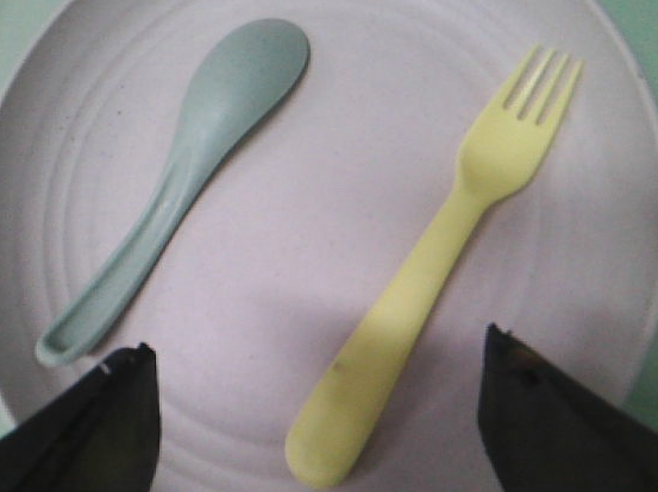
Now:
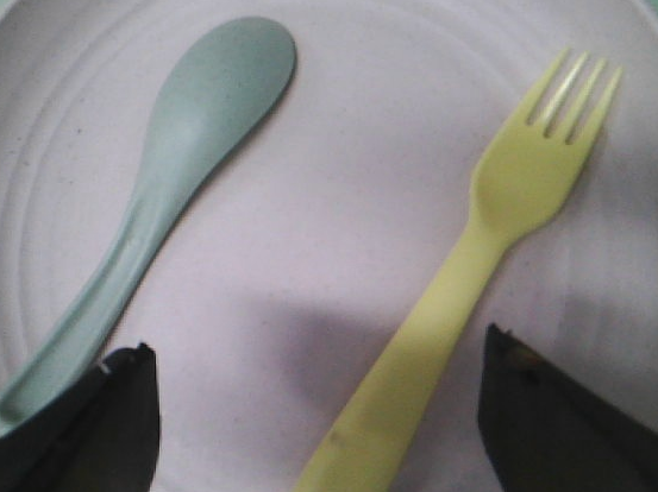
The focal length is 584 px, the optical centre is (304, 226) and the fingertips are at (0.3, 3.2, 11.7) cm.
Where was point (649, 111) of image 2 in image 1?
[603, 98]
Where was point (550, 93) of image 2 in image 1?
[523, 82]
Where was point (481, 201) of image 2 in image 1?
[464, 171]
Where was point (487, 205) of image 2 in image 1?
[469, 174]
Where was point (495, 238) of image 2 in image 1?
[476, 202]
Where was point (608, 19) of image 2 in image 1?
[571, 21]
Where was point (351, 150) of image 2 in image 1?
[355, 129]
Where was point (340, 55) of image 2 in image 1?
[347, 50]
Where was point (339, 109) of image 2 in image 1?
[345, 96]
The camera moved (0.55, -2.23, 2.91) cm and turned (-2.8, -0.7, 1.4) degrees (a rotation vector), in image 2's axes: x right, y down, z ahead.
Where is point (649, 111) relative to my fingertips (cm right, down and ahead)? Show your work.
Match in image 1: (603, 98)
Lens distortion: small
Without the rotation = (603, 98) rotated by (2.8, 0.7, -1.4) degrees = (612, 59)
Disparity in y = 59 - 111 = -52 px
Pixels from centre = 59 - 226 = -167 px
Depth = (focal length × move down - pixels from centre × move ahead) / disparity = (584 × (-2.23) - (-167) × 2.91) / (-52) = (-1302.32 - (-485.97)) / (-52) = -816.35 / (-52) = 15.7 cm
Right of the camera = (x - centre x) × depth / focal length = (649 - 304) × 15.7 / 584 = 9.3 cm
Down from the camera = (y - centre y) × depth / focal length = (111 - 226) × 15.7 / 584 = -3.1 cm
From the fingertips = (right, down, depth) - fingertips = (9.3, -3.1, 15.7) - (0.3, 3.2, 11.7) = (9.0, -6.3, 4.0) cm
Is that point where the fingertips would close? no
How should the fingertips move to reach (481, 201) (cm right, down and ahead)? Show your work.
Match in image 1: (464, 171)
Lens distortion: small
Without the rotation = (464, 171) rotated by (2.8, 0.7, -1.4) degrees = (471, 138)
Disparity in y = 138 - 201 = -63 px
Pixels from centre = 138 - 226 = -88 px
Depth = (focal length × move down - pixels from centre × move ahead) / disparity = (584 × (-2.23) - (-88) × 2.91) / (-63) = (-1302.32 - (-256.08)) / (-63) = -1046.24 / (-63) = 16.6 cm
Right of the camera = (x - centre x) × depth / focal length = (481 - 304) × 16.6 / 584 = 5.0 cm
Down from the camera = (y - centre y) × depth / focal length = (201 - 226) × 16.6 / 584 = -0.7 cm
From the fingertips = (right, down, depth) - fingertips = (5.0, -0.7, 16.6) - (0.3, 3.2, 11.7) = (4.7, -3.9, 4.9) cm
Is that point where the fingertips would close? no
